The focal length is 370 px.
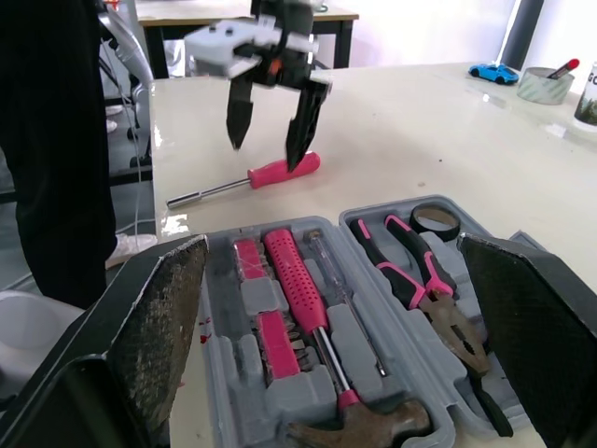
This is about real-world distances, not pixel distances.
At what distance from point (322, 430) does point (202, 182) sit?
0.29 metres

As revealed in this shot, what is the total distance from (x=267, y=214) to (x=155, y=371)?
289 mm

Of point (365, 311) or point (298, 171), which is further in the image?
point (298, 171)

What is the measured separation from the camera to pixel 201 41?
0.25 m

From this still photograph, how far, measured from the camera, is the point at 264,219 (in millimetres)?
345

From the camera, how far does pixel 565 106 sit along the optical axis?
0.65 meters

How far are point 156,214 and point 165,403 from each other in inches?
12.22

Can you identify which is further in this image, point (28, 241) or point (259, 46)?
point (28, 241)

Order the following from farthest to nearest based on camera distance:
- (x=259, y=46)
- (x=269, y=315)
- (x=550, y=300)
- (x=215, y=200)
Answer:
(x=215, y=200)
(x=259, y=46)
(x=269, y=315)
(x=550, y=300)

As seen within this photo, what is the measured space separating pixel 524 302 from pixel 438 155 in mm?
423

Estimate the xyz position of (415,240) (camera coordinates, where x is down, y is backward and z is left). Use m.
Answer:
(0.013, -0.298, -0.096)

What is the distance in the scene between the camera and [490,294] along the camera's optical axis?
0.280ft

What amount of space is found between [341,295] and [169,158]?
294 mm

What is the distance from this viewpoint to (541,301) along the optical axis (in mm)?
67

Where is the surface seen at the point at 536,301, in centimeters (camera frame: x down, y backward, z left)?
(1.5, -6.9, -4.6)

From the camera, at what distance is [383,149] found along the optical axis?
464mm

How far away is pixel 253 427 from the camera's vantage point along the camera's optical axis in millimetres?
187

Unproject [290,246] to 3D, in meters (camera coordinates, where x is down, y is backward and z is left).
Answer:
(0.018, -0.285, 0.006)

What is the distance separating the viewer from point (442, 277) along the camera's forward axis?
0.871 feet

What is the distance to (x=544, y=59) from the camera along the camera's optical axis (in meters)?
0.78

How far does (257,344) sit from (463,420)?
12.1 centimetres

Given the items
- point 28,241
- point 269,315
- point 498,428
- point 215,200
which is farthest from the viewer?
point 28,241

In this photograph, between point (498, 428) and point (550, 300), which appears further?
point (498, 428)
